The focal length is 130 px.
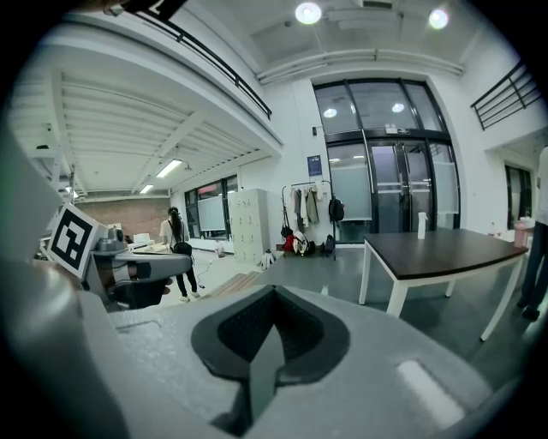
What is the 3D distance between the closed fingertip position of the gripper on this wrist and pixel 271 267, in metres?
2.325

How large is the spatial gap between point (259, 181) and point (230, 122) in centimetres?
177.0

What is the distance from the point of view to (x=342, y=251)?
2.644 metres

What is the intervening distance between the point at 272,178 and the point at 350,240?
8.034ft

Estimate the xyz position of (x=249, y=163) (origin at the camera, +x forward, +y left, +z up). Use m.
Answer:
(3.311, 0.691, 1.599)

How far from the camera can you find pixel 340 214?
7.482 feet

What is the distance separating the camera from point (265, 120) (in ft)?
6.644

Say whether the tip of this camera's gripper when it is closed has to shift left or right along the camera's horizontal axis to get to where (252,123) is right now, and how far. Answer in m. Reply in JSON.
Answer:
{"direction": "left", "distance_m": 0.372}

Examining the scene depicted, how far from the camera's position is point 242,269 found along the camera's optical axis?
9.405ft

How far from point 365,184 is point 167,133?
4.189 m

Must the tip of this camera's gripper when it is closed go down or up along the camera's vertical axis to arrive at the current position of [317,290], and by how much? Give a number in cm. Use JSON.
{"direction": "down", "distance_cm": 80.7}

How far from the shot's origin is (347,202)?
9.215 ft

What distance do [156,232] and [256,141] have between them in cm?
580.3

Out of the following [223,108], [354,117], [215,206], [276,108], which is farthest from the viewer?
[215,206]

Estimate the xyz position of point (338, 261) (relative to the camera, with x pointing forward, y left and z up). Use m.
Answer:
(2.194, -1.175, -0.737)

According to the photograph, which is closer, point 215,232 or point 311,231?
point 311,231

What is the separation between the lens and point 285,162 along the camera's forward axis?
2.940 m

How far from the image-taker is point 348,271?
1.806 metres

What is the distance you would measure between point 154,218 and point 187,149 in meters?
4.264

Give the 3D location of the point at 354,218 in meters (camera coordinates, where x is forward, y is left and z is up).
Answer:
(2.785, -1.895, 0.091)

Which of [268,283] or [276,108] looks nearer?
[268,283]

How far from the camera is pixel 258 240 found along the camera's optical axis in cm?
297.4

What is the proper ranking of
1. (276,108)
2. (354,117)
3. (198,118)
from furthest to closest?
1. (276,108)
2. (354,117)
3. (198,118)

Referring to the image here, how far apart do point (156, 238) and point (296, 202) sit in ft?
20.193

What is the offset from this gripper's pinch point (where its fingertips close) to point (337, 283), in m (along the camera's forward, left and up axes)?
(1.439, -0.850, -0.771)

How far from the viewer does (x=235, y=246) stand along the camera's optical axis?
3.265m

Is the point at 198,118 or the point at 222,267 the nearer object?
the point at 198,118
